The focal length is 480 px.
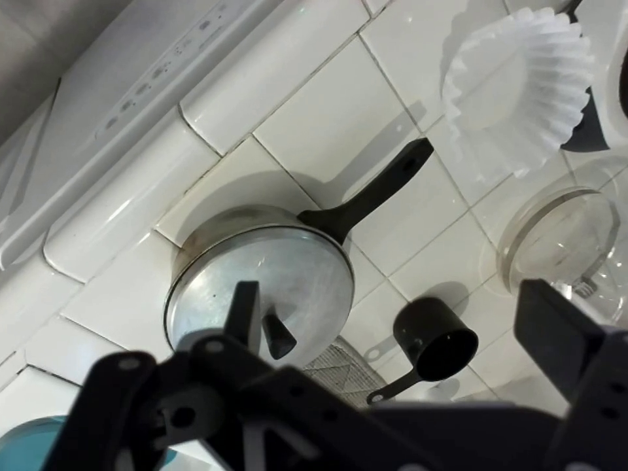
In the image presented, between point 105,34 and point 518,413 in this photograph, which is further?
point 105,34

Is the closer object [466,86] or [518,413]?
[518,413]

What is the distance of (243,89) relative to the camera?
356 millimetres

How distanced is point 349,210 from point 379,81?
0.11m

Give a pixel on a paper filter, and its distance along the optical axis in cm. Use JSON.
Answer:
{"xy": [520, 86], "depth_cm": 43.9}

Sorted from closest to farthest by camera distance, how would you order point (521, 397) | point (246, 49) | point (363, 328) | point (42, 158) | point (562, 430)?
point (562, 430), point (246, 49), point (363, 328), point (42, 158), point (521, 397)

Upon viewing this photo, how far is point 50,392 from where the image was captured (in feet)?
1.43

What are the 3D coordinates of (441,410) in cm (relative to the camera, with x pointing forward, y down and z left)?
(9.5, 3.5, -2.5)

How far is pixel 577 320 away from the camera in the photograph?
129 mm

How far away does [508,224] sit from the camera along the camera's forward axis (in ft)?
1.75

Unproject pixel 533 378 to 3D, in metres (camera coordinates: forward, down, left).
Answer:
(0.723, 0.213, -0.326)

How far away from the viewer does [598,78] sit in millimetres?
408

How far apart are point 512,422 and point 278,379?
0.05m

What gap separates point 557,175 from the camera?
1.707 ft

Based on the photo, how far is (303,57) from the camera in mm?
359

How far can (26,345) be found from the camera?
402 mm

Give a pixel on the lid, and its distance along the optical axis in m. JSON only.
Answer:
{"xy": [298, 275], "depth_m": 0.372}

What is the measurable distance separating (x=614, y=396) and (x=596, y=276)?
22.19 inches

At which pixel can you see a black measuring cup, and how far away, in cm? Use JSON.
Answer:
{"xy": [435, 339], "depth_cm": 53.4}

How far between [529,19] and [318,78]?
0.16 metres

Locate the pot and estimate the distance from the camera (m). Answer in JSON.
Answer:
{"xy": [225, 228], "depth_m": 0.367}
